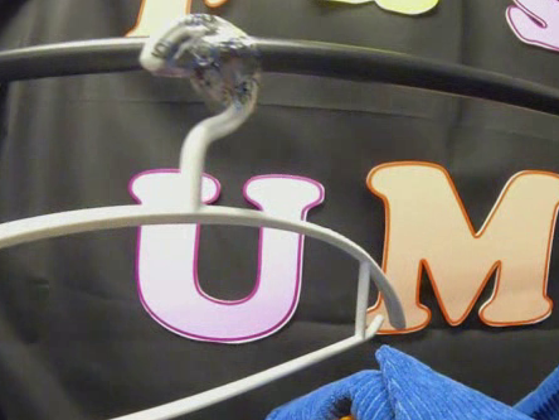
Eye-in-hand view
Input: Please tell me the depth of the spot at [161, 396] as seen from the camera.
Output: 60.5 centimetres
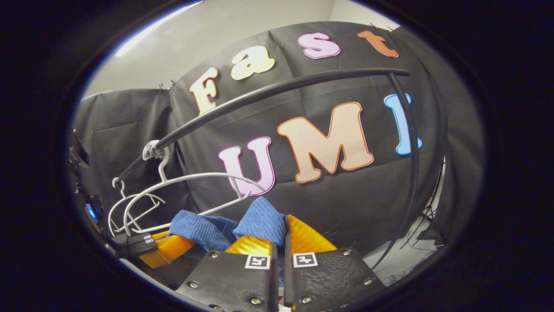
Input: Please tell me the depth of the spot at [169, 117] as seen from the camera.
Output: 72.0 centimetres
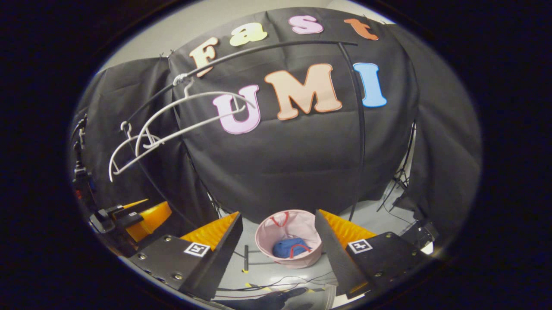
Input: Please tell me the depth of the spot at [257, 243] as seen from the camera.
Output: 57.4 centimetres
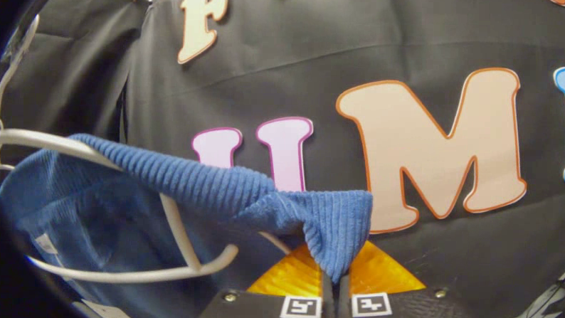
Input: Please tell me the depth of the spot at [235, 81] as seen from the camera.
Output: 47.3 centimetres
